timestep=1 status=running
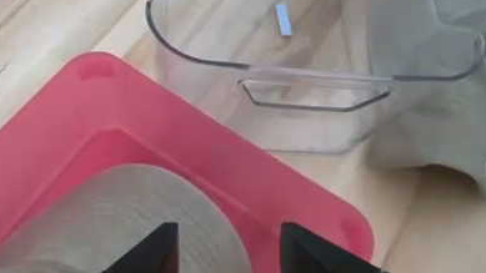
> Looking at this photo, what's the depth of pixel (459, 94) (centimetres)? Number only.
27.7
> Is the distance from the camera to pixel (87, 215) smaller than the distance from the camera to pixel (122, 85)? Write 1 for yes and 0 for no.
1
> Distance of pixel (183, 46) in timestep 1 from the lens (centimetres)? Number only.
31.9
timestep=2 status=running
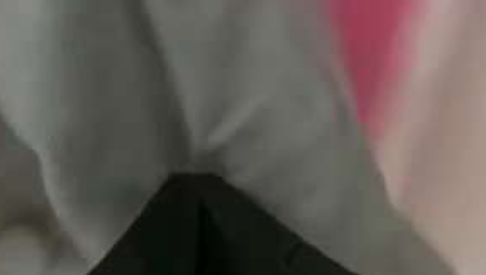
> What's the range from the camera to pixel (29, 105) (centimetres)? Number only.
11.0
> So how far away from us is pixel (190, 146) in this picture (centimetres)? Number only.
11.8
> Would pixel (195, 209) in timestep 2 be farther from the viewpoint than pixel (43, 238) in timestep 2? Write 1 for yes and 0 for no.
0
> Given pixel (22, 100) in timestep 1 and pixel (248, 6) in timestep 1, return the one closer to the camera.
pixel (22, 100) in timestep 1
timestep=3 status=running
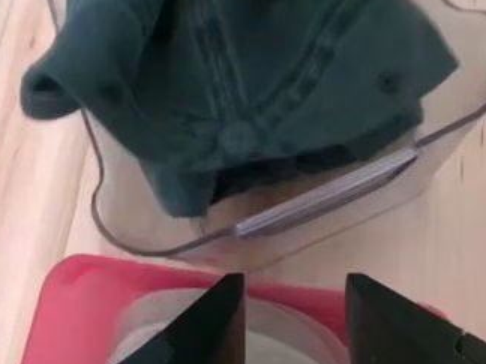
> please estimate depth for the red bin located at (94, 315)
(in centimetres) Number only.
28.1
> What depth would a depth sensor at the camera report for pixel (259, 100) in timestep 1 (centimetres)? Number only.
31.1
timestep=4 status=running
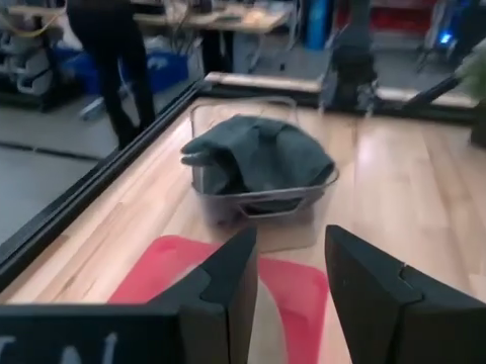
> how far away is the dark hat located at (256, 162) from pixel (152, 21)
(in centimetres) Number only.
236.1
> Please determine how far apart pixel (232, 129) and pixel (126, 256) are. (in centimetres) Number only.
21.0
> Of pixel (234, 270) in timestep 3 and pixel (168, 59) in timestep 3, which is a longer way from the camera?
pixel (234, 270) in timestep 3
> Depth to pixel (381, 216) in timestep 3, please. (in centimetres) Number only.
27.1
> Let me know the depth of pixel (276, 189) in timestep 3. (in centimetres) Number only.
29.0
